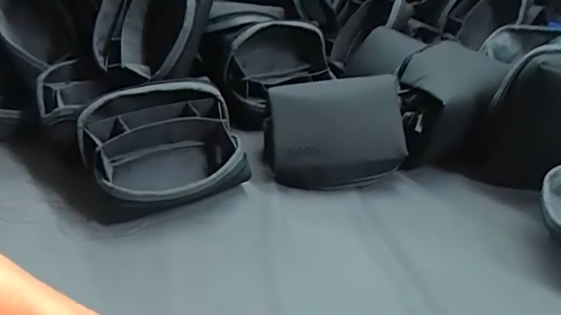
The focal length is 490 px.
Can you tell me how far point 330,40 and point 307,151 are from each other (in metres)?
0.35

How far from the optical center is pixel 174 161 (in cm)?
58.3

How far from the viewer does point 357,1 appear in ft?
2.84

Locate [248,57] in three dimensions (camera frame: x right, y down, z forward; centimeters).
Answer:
(-4.9, -15.2, 74.2)

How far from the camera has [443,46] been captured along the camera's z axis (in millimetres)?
627

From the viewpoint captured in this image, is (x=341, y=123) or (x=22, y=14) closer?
(x=341, y=123)

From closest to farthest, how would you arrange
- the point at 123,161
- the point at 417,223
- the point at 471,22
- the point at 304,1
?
the point at 417,223 → the point at 123,161 → the point at 304,1 → the point at 471,22

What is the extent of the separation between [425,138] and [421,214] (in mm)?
97

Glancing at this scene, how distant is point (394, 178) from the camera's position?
0.60 m

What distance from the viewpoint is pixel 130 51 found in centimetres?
65.4

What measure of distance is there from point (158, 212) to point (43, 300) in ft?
1.12

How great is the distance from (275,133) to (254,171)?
0.08 metres

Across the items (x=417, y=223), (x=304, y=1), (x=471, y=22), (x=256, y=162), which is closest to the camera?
(x=417, y=223)

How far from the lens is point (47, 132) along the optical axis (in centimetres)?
61.0

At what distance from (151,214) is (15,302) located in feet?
1.13

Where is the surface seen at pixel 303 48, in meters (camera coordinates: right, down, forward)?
(0.035, -0.168, 0.752)

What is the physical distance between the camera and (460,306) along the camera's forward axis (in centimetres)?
42.2

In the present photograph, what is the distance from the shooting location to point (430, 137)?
574 mm

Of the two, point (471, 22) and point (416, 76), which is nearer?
point (416, 76)

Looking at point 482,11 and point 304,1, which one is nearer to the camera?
point 304,1

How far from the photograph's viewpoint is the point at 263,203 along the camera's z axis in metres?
0.54

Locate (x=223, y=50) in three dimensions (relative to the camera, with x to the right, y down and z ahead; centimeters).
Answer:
(-8.1, -15.3, 69.6)

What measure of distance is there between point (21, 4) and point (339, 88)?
549 mm
